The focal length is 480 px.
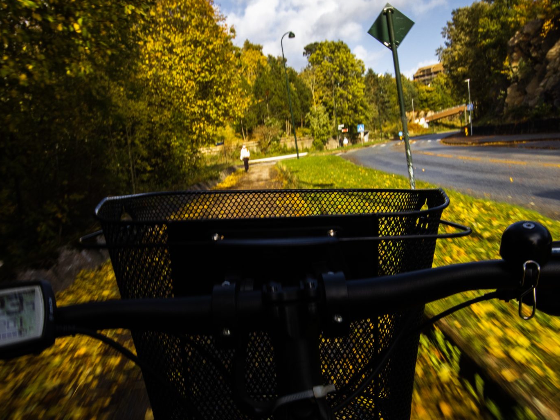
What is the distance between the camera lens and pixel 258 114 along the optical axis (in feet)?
236

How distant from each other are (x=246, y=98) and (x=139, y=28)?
14675 mm

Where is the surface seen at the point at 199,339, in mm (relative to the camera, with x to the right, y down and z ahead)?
(-239, 382, 1358)

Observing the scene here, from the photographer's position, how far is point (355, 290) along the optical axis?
969mm

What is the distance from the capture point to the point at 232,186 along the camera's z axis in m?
20.6

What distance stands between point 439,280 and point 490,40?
60.0 metres

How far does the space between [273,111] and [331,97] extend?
34.0 feet

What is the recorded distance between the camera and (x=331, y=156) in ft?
127

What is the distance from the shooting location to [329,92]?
70863 mm

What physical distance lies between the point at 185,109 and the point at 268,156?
4727cm

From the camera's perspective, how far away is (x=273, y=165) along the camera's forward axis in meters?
35.0

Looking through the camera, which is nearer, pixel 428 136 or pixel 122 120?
pixel 122 120

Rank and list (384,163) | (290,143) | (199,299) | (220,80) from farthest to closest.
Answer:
(290,143) > (384,163) > (220,80) > (199,299)

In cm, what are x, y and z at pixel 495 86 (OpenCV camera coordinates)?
(2269, -1282, 5463)

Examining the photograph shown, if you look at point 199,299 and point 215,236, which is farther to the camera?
point 215,236

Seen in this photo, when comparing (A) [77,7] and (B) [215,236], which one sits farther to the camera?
(A) [77,7]

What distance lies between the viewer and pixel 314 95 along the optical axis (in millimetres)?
73648

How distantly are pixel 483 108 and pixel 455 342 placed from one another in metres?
60.0

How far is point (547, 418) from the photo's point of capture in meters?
2.34

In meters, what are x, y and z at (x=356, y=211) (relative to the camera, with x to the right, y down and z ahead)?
(0.32, 0.01, 2.11)

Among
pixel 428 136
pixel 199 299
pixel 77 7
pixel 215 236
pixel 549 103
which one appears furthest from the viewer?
pixel 428 136

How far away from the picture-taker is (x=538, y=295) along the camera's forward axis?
3.64 feet

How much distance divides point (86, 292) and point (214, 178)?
13688 mm
